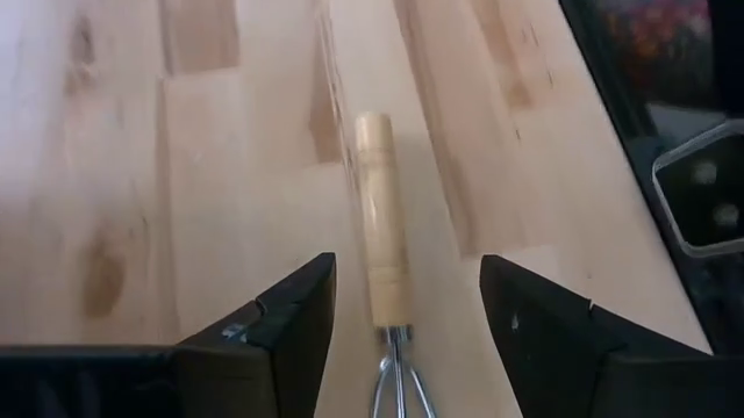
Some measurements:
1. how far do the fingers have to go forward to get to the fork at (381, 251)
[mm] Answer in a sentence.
The along-axis distance from the fingertips to the fork at (381, 251) works out to 59 mm.
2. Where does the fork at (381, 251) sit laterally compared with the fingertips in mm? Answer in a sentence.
To line the gripper up with the fork at (381, 251), it needs to move 7 mm to the left.
